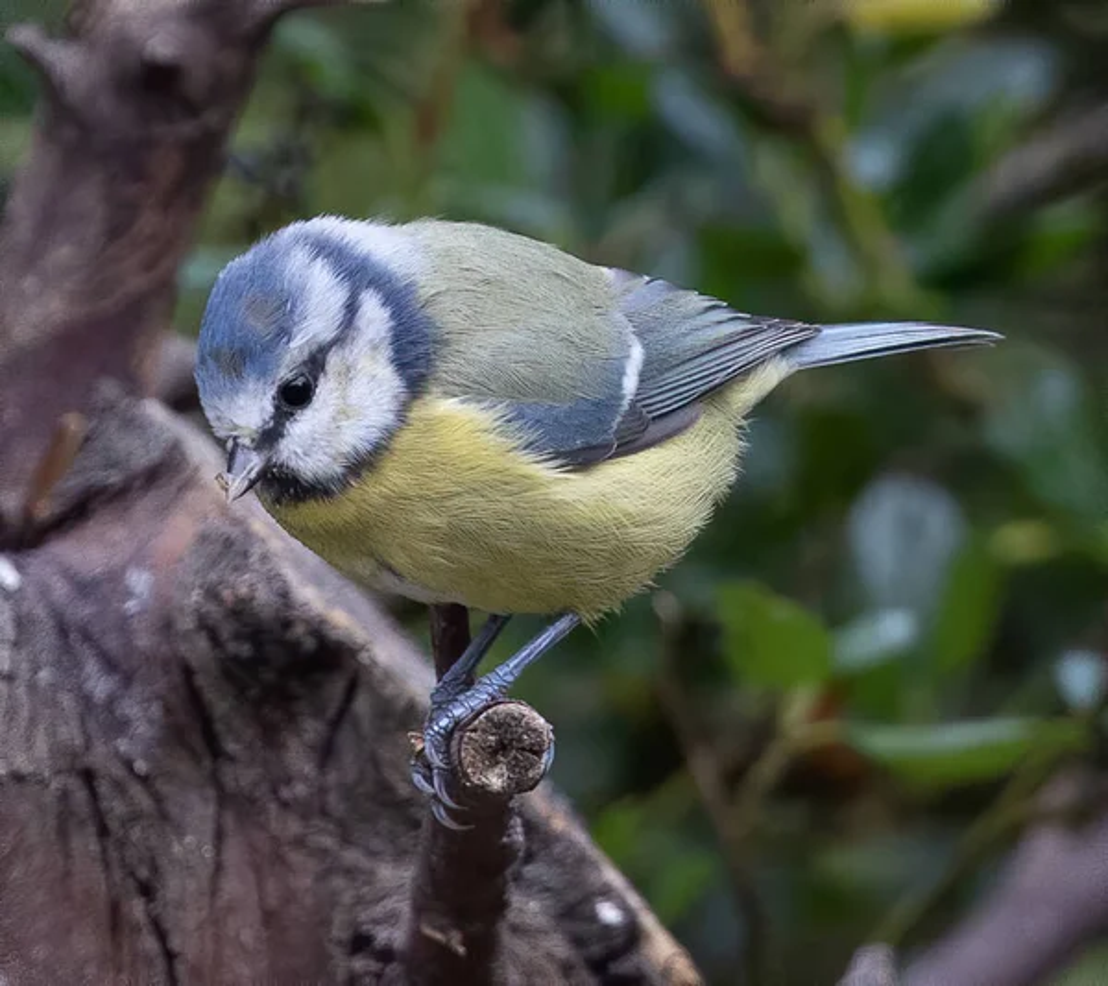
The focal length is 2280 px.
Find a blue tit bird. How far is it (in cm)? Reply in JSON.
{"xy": [490, 421], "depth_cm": 32.3}
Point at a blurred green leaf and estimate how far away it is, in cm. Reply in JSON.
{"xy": [963, 746], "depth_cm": 33.8}
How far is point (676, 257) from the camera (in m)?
0.41
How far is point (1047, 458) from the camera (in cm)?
37.5
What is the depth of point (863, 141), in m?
0.41
